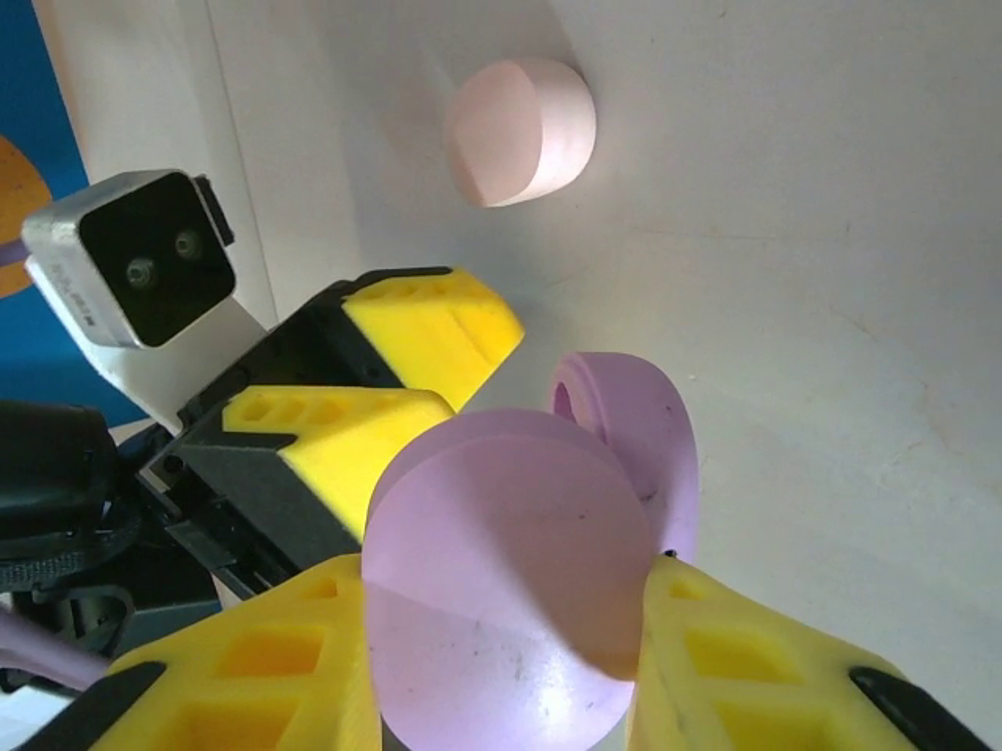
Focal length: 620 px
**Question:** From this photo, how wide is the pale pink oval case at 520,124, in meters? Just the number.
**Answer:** 0.04

